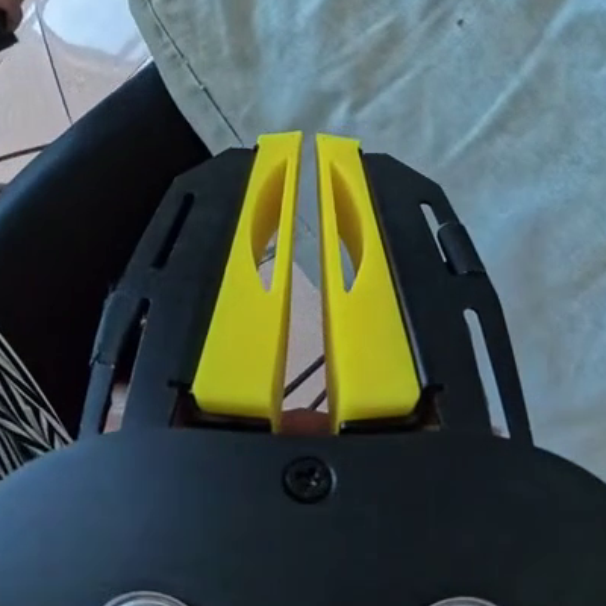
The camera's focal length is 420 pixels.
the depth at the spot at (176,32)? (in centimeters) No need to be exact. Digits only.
38
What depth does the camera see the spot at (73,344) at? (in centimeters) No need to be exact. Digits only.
49
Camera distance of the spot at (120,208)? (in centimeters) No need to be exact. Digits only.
46
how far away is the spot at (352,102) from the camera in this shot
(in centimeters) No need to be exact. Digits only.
33
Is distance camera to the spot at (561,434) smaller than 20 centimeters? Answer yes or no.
no
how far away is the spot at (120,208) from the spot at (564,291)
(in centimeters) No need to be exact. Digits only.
46
